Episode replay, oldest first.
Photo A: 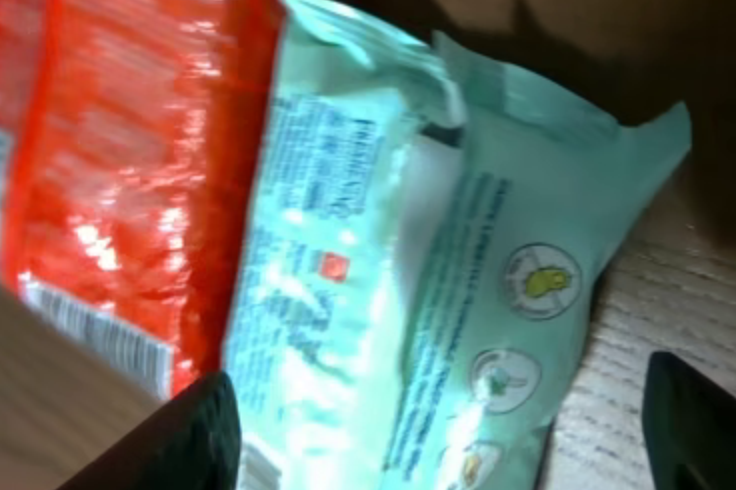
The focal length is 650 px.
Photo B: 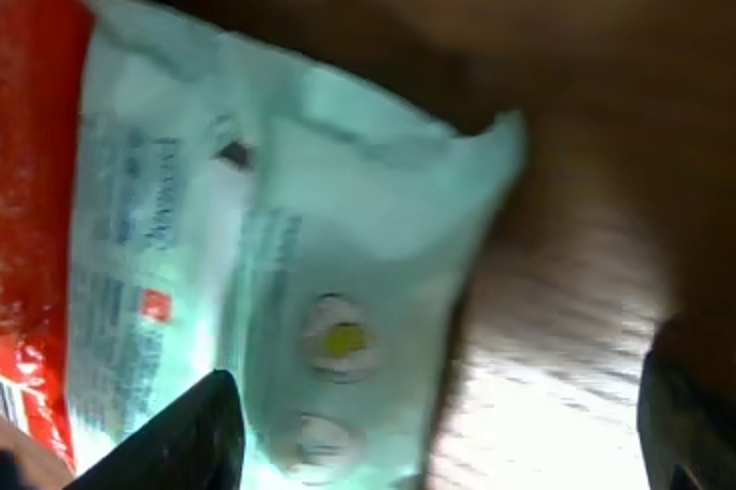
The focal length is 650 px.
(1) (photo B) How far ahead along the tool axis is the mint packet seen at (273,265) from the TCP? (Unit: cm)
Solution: approximately 1.1 centimeters
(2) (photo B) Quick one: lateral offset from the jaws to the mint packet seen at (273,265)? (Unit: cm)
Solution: left 2.2 centimeters
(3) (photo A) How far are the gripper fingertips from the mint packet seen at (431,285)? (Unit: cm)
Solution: approximately 2.4 centimeters
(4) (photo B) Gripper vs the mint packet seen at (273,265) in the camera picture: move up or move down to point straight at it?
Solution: up
